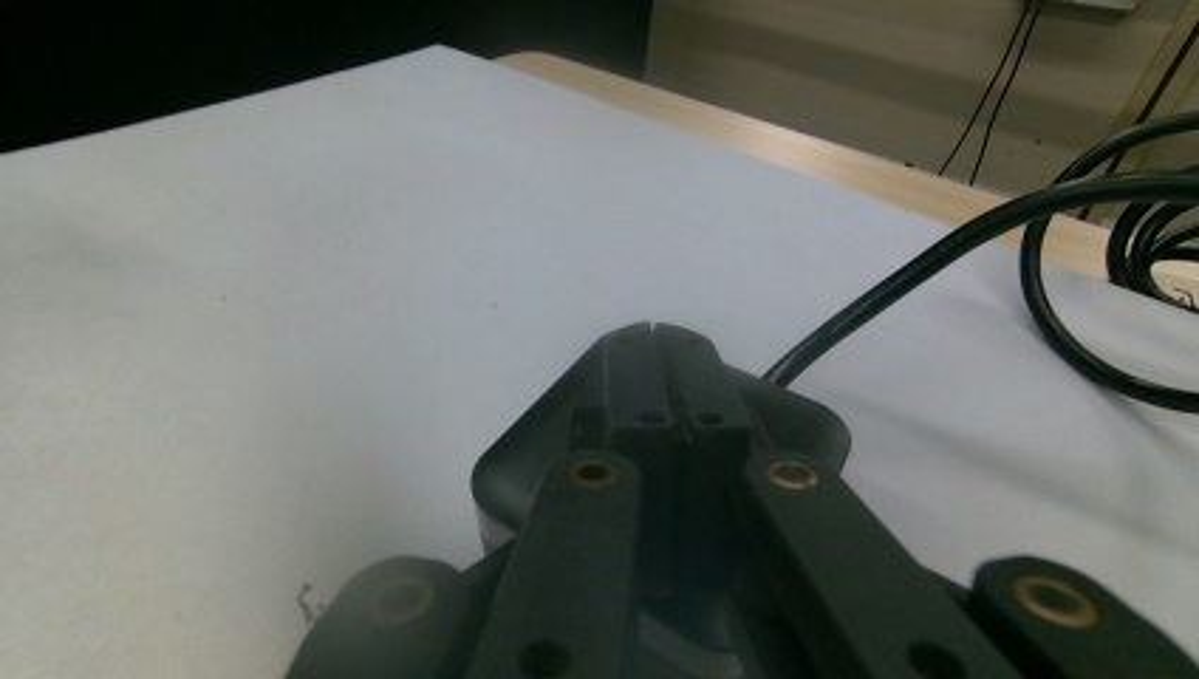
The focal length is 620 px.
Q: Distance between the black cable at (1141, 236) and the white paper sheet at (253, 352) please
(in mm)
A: 378 mm
